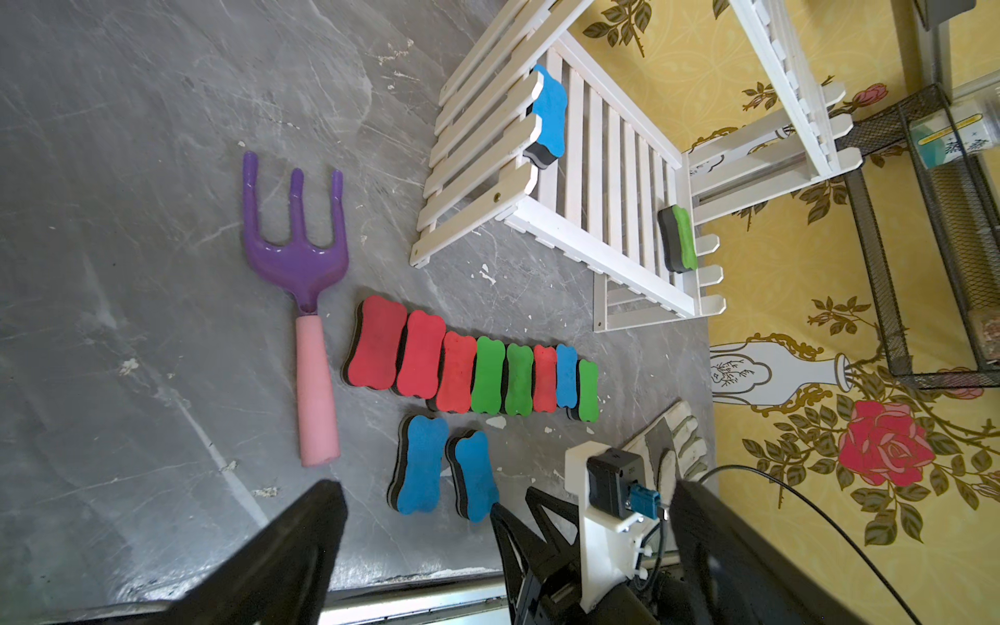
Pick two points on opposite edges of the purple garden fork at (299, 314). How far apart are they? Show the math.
Actual span ≈ 20.6 cm
Endpoints: (291, 178), (310, 466)
Apparent span = √((310 − 291)² + (466 − 178)²) = 289 px
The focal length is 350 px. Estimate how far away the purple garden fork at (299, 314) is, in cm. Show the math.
Depth = focal length × actual span ÷ apparent span = 350 × 20.6 ÷ 289 = 24.9 cm
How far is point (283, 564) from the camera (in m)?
0.075
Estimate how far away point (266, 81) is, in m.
0.290
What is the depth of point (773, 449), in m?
0.681
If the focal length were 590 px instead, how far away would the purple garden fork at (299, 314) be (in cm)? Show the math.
Depth = focal length × actual span ÷ apparent span = 590 × 20.6 ÷ 289 = 42.1 cm
